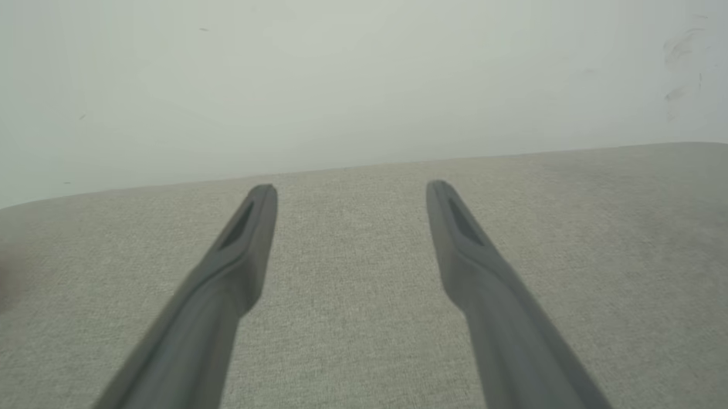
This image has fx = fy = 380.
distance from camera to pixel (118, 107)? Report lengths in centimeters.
57.5 centimeters
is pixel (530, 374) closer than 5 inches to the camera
Yes
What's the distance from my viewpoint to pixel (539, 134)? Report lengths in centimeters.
70.9 centimeters
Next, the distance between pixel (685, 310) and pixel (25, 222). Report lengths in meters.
0.613 meters
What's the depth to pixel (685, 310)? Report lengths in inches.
10.4 inches
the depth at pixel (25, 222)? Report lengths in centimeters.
40.3 centimeters
